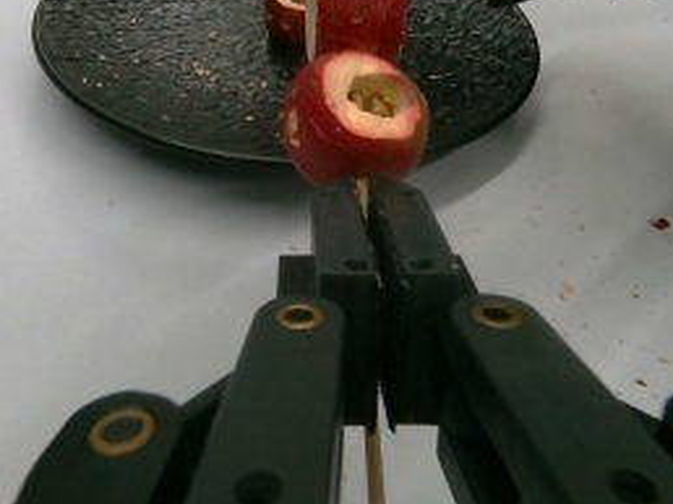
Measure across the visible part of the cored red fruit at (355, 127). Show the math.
True size ~ 2.6 cm
Endpoints: (351, 53), (359, 175)
Size in the image = sqrt((359 - 351)**2 + (175 - 53)**2) = 122 px
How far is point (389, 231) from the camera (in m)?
0.088
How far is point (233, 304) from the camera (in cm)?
16.1
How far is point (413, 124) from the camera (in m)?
0.116
